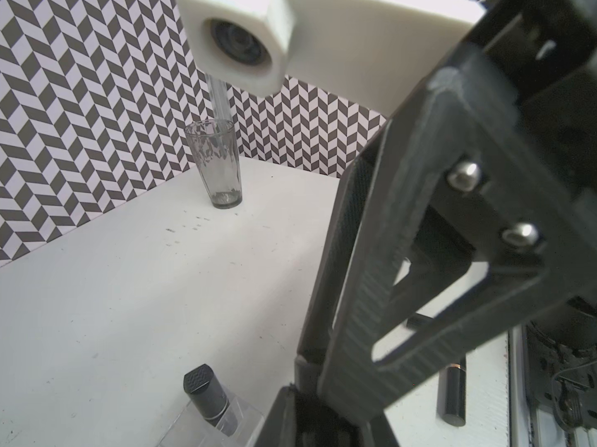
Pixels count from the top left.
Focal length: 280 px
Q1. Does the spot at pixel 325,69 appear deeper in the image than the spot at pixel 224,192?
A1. no

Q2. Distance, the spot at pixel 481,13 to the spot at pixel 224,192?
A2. 49.9 centimeters

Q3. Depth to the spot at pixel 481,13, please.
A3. 8.0 centimeters

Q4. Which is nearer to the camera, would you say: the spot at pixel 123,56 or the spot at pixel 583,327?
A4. the spot at pixel 583,327

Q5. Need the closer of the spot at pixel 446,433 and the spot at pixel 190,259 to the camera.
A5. the spot at pixel 446,433

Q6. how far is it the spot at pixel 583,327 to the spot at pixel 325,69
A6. 34.5 centimeters

